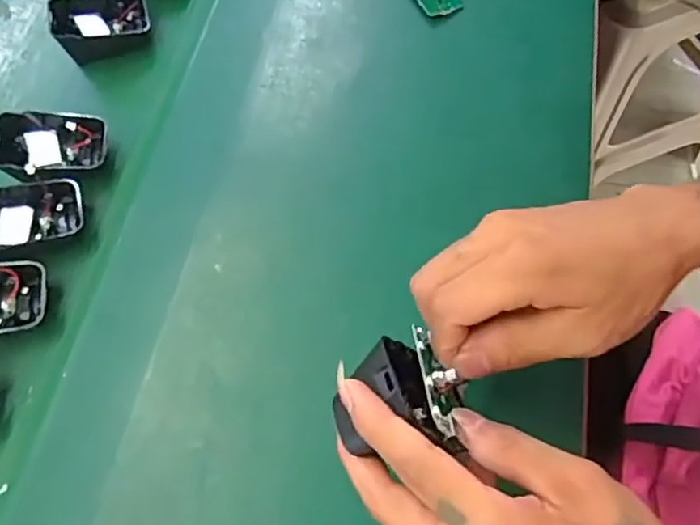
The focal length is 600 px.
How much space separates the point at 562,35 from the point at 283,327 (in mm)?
309

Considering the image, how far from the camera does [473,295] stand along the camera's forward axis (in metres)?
0.258

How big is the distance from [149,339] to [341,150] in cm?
17.7

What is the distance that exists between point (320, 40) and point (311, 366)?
0.244m

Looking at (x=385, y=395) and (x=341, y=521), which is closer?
(x=385, y=395)

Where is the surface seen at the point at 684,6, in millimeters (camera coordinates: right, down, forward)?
(446, -342, 759)

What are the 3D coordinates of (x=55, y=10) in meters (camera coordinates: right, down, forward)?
(-0.219, -0.189, 0.429)

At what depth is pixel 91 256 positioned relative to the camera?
40.5 cm

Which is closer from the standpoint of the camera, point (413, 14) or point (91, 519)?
point (91, 519)

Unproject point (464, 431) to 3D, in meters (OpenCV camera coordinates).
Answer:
(0.050, 0.071, 0.269)

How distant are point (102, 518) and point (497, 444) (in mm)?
214

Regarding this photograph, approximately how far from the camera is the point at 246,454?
1.121 ft

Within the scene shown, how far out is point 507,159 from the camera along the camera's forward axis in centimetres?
42.5

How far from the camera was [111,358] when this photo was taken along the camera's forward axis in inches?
13.97

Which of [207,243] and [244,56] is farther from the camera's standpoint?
[244,56]

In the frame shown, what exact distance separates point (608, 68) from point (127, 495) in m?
0.811

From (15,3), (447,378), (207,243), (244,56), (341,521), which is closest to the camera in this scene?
(447,378)

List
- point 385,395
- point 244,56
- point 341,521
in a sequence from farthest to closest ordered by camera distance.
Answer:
point 244,56, point 341,521, point 385,395

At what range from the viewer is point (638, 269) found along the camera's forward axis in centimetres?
26.4

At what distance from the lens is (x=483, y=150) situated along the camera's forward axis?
0.426 m

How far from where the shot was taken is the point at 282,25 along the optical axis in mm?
449

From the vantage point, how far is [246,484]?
33.8 cm

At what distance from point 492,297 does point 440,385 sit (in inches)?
2.05
